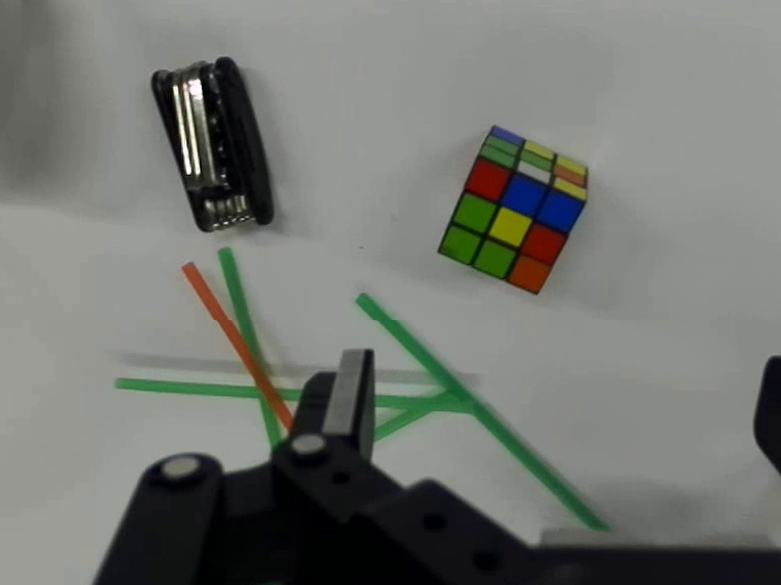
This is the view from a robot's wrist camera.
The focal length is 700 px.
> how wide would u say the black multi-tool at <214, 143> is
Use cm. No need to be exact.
5
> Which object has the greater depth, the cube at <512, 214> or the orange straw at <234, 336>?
orange straw
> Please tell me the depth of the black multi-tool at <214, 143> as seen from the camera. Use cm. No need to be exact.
37
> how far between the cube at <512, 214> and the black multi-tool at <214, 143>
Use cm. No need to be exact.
16
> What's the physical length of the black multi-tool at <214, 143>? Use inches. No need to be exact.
3
